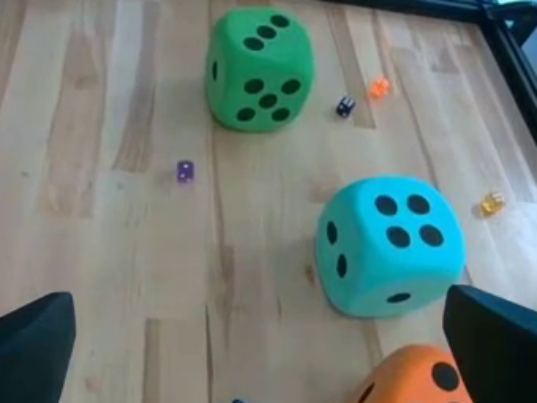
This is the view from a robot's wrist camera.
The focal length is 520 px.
> Would moving the gripper 13cm in its pointing direction leave it still before the teal die at (389, 231)? Return a boolean.
true
> left or right to line up w/ the teal die at (389, 231)?
right
> Fingertips to the green die at (259, 65), what's the distance? (Unit: cm)
about 34.3cm
